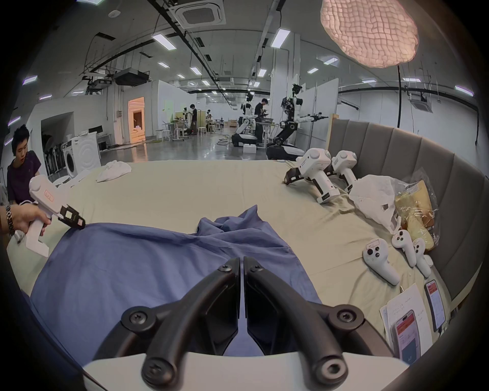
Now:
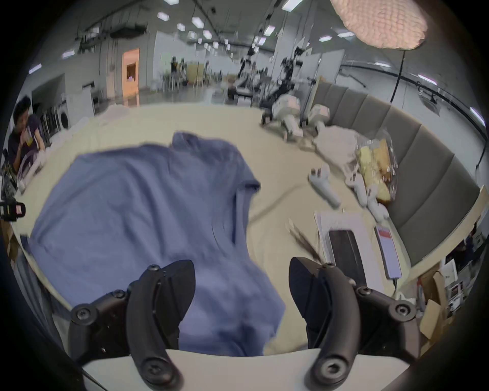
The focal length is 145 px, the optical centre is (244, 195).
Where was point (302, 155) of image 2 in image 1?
[345, 222]
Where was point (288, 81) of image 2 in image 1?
[291, 122]
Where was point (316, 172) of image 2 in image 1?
[373, 251]
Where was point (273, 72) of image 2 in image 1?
[272, 113]
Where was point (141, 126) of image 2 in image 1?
[142, 195]
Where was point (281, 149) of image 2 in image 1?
[322, 220]
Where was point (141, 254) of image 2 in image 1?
out of view
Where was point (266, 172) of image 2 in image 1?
[321, 271]
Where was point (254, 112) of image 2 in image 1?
[271, 165]
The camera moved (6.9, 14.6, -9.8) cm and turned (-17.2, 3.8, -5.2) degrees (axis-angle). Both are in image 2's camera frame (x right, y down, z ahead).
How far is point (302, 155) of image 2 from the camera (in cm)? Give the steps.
Match in image 1: (345, 222)
Lens distortion: too large to triangulate
Estimated depth: about 50.5 cm
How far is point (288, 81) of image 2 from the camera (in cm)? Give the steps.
Match in image 1: (291, 122)
Lens distortion: too large to triangulate
Estimated depth: about 190.4 cm
